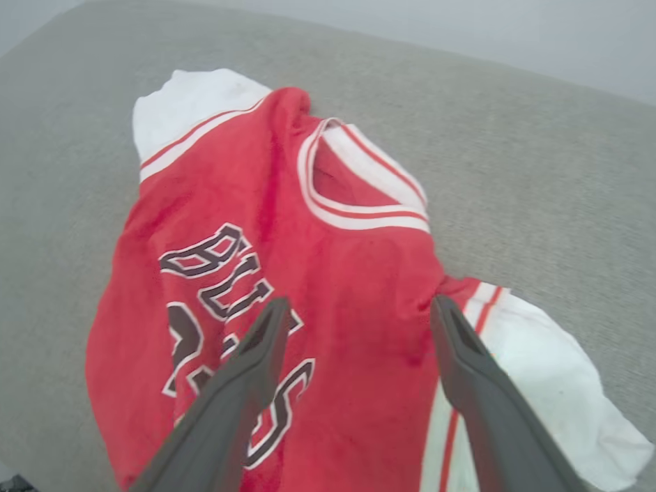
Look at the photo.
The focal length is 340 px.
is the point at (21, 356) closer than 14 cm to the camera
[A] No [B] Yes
A
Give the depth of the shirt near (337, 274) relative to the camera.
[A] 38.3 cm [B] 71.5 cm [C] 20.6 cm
C
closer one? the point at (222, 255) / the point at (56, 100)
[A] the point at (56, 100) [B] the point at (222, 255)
B
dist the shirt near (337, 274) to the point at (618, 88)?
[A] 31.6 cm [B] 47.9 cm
B
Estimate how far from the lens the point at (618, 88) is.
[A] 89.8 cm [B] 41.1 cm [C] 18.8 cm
B
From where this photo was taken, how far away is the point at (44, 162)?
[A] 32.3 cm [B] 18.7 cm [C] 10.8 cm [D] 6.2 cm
A
